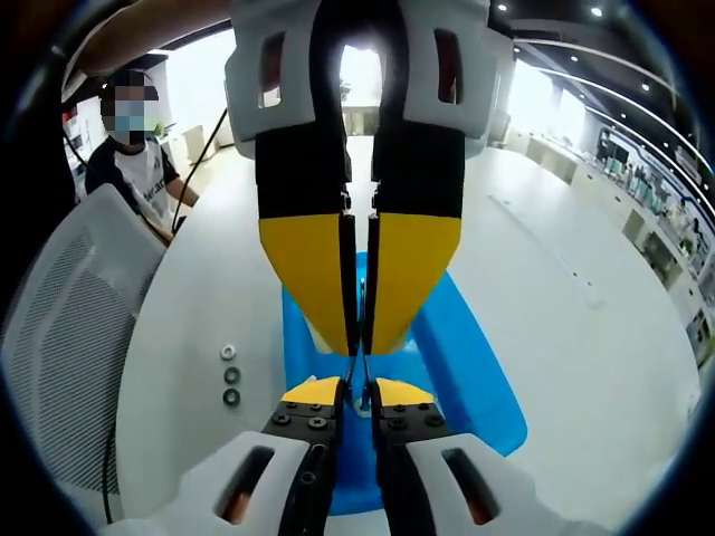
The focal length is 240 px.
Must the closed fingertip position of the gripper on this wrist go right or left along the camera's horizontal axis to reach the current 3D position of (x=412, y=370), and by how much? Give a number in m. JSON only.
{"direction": "right", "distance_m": 0.036}

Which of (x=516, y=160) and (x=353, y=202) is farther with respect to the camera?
(x=516, y=160)

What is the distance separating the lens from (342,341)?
71mm

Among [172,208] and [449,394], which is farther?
[172,208]

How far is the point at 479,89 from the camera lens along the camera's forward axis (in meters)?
0.042

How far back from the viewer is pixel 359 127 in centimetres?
250.8

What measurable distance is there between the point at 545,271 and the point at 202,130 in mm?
4266

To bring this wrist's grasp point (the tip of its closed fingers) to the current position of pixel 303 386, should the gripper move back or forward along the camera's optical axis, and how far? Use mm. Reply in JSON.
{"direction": "back", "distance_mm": 35}

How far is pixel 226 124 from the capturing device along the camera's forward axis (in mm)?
3080

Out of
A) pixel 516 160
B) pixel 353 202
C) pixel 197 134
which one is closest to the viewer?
pixel 353 202

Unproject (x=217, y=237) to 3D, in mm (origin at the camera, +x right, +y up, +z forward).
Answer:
(-201, 50, 286)

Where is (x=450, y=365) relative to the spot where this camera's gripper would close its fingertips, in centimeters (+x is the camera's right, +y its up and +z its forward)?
(6.4, -0.8, 3.4)

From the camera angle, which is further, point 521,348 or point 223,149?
point 223,149

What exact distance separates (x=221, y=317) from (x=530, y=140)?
10.494 ft

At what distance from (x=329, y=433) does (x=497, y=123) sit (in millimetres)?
2741

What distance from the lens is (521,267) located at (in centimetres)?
25.3

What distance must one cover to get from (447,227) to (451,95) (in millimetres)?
37

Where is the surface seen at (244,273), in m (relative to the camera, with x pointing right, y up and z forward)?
(-0.128, 0.000, 0.239)

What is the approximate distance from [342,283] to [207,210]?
404mm

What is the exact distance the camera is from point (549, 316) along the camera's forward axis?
7.79 inches

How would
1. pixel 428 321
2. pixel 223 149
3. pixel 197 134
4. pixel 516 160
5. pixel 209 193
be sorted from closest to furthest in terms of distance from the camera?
pixel 428 321 < pixel 209 193 < pixel 516 160 < pixel 197 134 < pixel 223 149

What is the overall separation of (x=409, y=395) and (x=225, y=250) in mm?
275

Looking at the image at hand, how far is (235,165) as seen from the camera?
0.517 m

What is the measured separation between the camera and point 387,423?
0.068 meters

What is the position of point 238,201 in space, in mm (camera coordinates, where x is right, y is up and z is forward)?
(-213, 125, 361)

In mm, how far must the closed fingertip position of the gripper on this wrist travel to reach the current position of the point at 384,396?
42

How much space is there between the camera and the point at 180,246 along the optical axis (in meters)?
0.274
